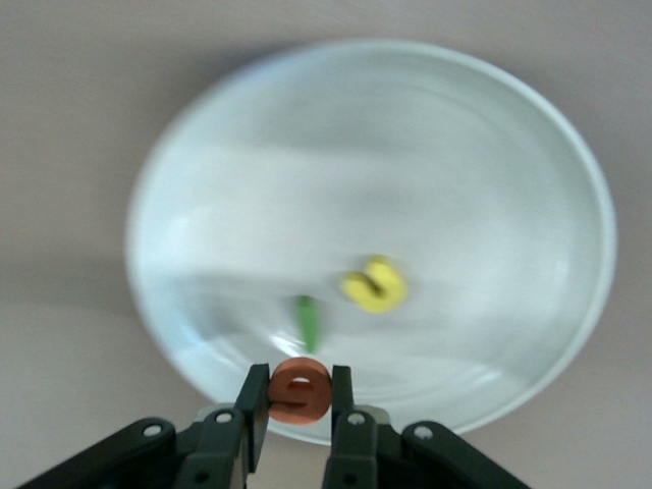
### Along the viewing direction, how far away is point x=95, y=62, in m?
0.154 m

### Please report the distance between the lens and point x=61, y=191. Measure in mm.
180 mm

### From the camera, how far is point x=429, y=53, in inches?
4.9 in

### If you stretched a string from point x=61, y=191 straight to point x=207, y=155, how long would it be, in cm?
8.0 cm

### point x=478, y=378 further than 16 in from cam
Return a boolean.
false

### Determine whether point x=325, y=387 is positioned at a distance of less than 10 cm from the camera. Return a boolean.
false

